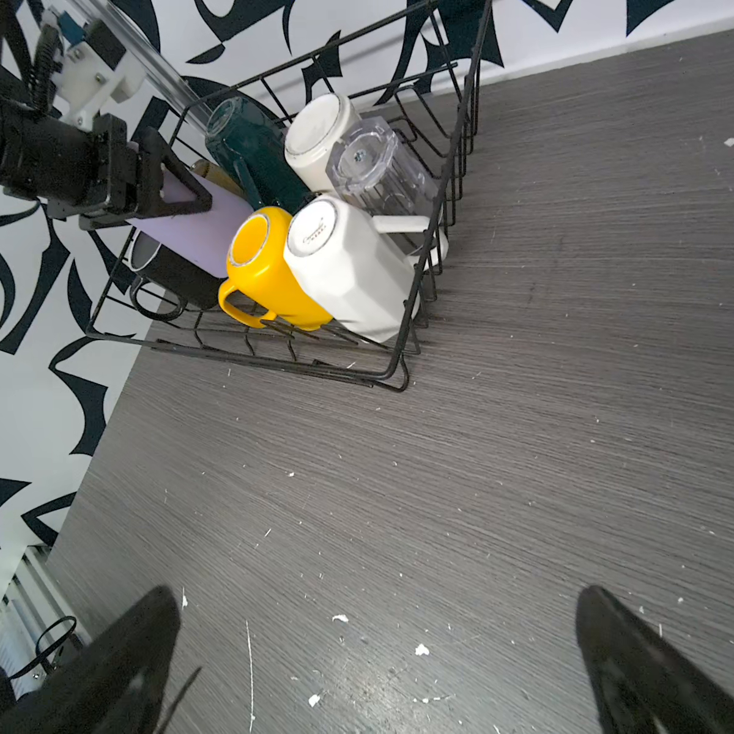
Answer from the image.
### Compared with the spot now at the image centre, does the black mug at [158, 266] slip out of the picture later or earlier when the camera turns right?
Earlier.

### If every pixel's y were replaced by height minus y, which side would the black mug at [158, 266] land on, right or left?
Left.

